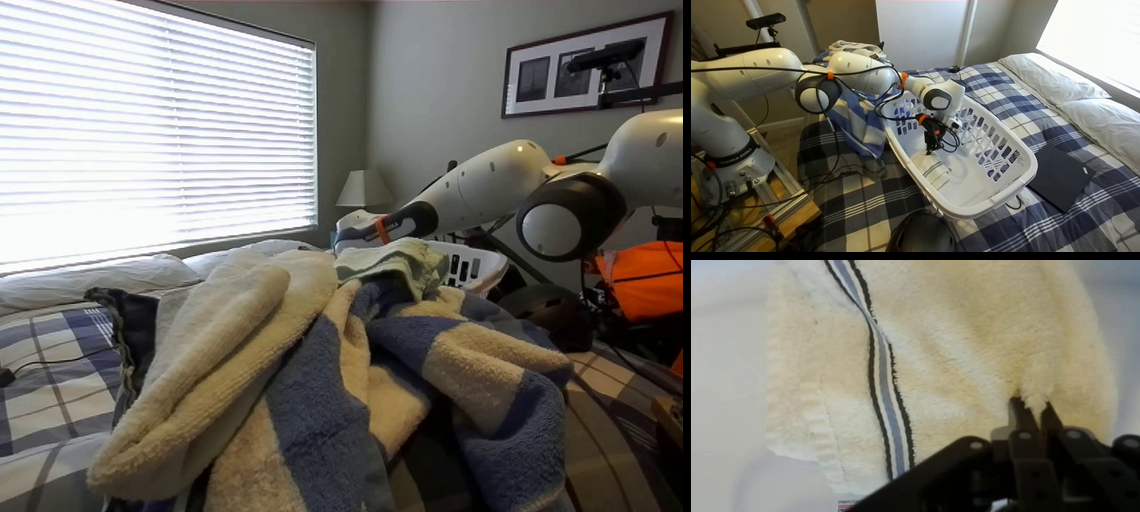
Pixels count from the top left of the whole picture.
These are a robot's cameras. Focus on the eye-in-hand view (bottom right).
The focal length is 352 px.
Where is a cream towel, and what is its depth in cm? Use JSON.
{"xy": [956, 320], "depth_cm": 17.1}
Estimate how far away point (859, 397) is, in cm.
17.9
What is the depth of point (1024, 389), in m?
0.167
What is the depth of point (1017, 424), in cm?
14.1
